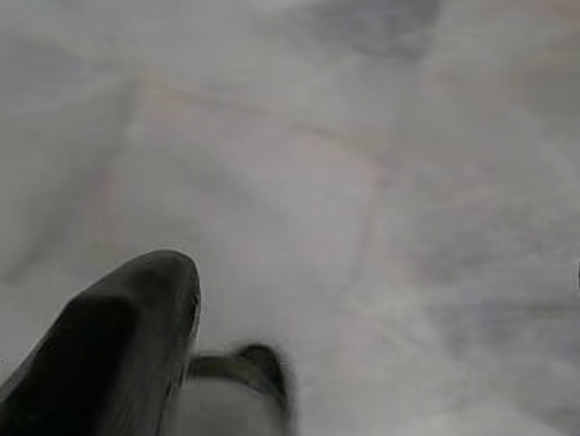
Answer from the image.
Query: What's the depth of point (519,401) in this frame?
Result: 61.9 centimeters
Query: How much distance separates the camera from point (146,109)?
Result: 64.5 centimeters
Query: What is the distance between the camera and point (404,289)?
Result: 62.6 centimeters
Query: If you stretched a string from point (146,109) straight to point (447,0), how long would it be?
Result: 34.1 centimeters
Query: distance from camera to point (401,137)?
Result: 64.0 centimeters
Query: Would you say point (100,360) sits under 5 centimeters away from the camera? Write 1 for yes and 0 for no.
Result: 0
Query: What is the direct line distance between point (100,360) and point (401,137)?
Result: 60.0 centimeters
